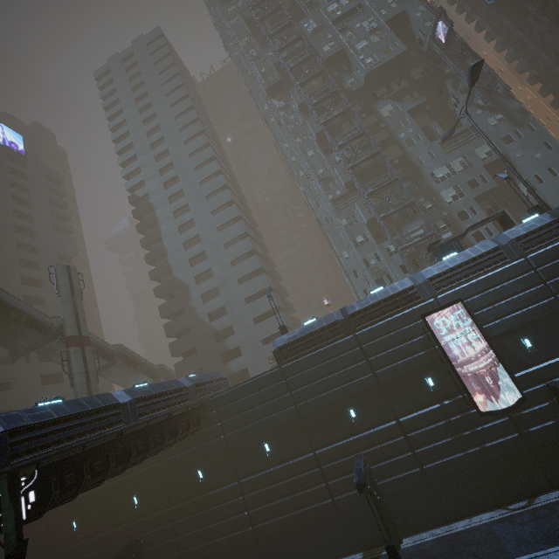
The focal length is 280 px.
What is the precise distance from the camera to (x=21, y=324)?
83.8 ft

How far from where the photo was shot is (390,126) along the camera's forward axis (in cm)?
3788

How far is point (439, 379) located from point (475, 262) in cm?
828

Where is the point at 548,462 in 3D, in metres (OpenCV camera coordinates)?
(15.19, 10.35, 15.80)

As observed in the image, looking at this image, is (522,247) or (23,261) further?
(23,261)

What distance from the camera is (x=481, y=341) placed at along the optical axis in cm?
1772

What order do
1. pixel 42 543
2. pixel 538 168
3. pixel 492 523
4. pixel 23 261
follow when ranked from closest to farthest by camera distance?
pixel 492 523
pixel 42 543
pixel 538 168
pixel 23 261

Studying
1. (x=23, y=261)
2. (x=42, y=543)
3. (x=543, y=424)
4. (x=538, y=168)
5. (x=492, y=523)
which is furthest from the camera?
(x=23, y=261)

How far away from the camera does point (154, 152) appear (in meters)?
48.8

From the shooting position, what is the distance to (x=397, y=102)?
38.3 meters

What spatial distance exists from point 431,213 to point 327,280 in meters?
36.3

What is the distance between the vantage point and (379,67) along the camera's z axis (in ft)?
122

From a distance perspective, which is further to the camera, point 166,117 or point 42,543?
point 166,117

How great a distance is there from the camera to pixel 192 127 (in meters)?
47.7

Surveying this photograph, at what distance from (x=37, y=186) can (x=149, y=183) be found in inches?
836

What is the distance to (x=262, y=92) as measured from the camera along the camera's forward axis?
4822 cm

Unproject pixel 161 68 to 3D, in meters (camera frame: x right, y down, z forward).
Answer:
(-22.48, -40.07, 53.09)

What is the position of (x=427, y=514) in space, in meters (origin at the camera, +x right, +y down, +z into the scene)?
(8.89, 14.13, 16.78)

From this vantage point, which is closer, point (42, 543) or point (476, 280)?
point (476, 280)

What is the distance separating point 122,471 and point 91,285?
80157 mm

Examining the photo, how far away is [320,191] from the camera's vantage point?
1521 inches

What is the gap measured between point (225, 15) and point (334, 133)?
113 feet

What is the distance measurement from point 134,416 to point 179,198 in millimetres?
37216
